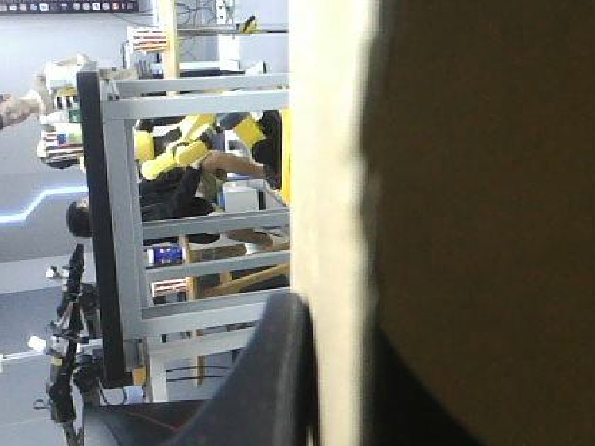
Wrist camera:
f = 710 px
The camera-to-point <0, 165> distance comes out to 18.4 feet.
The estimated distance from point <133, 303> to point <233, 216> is 3.2 feet.
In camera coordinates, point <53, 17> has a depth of 17.7 feet.
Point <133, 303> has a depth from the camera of 6.1 feet.
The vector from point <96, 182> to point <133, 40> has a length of 5.9 feet.
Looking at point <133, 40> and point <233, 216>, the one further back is point <133, 40>.
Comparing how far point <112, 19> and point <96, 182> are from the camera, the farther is point <112, 19>.
